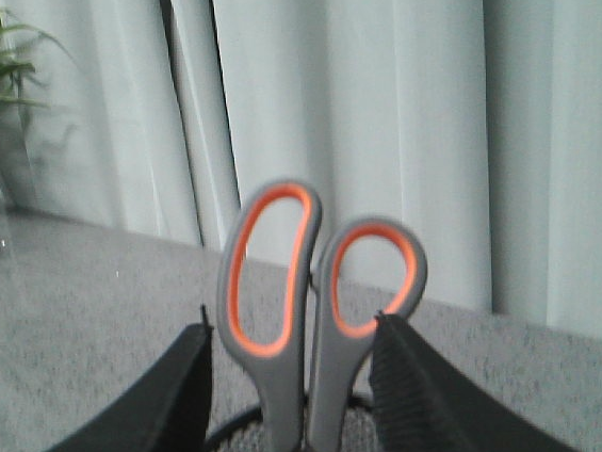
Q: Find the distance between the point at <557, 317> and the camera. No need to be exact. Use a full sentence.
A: As far as I can tell, the point at <557, 317> is 42 centimeters from the camera.
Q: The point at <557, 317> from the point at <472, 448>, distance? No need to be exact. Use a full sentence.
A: The estimated distance from the point at <472, 448> to the point at <557, 317> is 40 centimeters.
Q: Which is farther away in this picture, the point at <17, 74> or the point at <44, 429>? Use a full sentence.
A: Looking at the point at <17, 74> and the point at <44, 429>, the one further back is the point at <17, 74>.
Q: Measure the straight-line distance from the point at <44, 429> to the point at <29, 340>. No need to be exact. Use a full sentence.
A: Between the point at <44, 429> and the point at <29, 340>, the distance is 13 centimeters.
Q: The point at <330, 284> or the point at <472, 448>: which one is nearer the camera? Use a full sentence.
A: Looking at the point at <330, 284> and the point at <472, 448>, the camera sits closer to the point at <472, 448>.
